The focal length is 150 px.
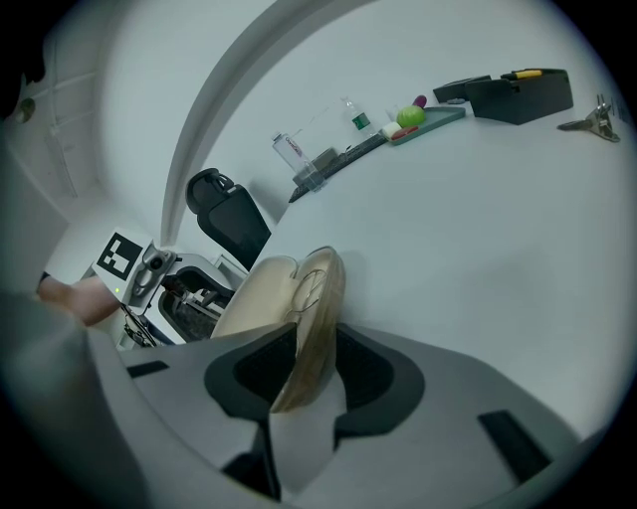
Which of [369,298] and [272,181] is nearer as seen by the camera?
[369,298]

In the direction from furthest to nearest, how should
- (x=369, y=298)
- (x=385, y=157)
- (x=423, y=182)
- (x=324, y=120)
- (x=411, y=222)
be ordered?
(x=324, y=120)
(x=385, y=157)
(x=423, y=182)
(x=411, y=222)
(x=369, y=298)

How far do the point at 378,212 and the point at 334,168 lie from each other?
0.398 meters

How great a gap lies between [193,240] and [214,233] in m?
1.493

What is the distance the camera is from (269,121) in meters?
0.624

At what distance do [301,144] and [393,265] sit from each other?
2.698 ft

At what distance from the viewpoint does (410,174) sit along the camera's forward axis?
0.689 ft

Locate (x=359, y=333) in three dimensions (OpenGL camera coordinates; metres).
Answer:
(0.026, -0.051, -0.085)

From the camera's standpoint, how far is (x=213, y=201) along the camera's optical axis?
58.3 centimetres

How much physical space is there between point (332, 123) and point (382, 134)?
30.8 cm

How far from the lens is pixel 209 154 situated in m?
0.782

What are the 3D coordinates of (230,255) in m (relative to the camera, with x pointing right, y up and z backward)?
(-1.021, -0.053, -1.611)

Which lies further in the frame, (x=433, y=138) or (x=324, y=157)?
(x=324, y=157)

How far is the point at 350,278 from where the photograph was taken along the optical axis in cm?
15.9

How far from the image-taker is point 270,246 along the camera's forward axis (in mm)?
425

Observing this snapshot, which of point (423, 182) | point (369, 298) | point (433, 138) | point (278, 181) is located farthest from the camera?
point (278, 181)

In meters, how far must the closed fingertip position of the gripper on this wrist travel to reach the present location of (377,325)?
0.054

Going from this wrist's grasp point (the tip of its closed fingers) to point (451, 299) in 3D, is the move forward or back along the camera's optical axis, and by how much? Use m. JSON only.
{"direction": "back", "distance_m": 0.024}

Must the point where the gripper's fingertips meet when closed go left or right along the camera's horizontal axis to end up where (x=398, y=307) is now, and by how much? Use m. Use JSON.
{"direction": "right", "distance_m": 0.070}

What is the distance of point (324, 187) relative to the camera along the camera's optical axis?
1.526 ft

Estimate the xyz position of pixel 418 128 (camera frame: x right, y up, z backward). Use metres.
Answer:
(0.275, 0.337, -0.299)

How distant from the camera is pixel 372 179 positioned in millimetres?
287

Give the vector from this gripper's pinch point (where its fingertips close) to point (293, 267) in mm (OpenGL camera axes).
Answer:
(-23, 33, -70)

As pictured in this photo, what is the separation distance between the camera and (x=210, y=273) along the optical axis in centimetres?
19.3

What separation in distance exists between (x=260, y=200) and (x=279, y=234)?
0.695 metres

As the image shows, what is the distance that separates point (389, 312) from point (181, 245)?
256.1 cm

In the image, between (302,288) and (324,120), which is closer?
(302,288)
